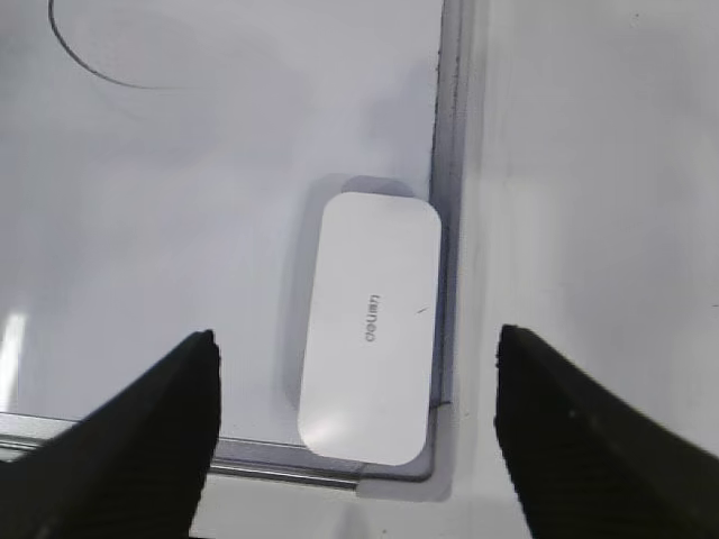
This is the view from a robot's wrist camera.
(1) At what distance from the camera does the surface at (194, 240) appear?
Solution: around 0.309 metres
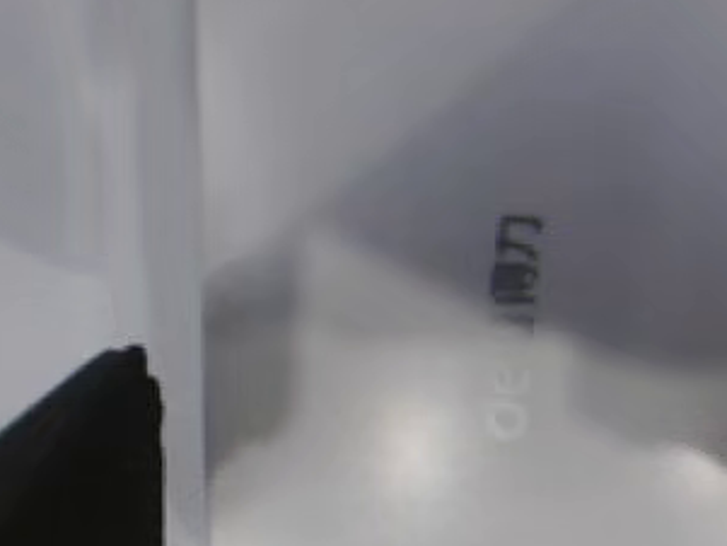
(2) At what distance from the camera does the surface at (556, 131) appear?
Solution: around 0.109 metres
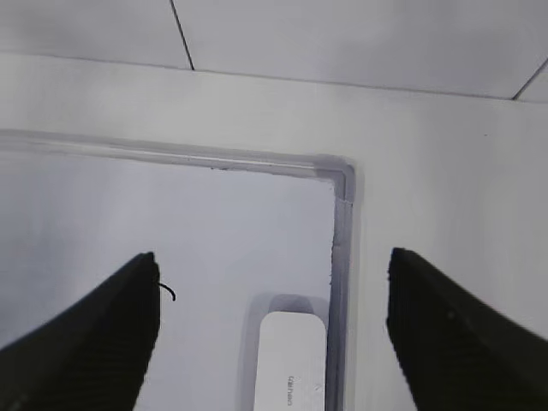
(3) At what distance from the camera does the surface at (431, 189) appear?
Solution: around 0.465 metres
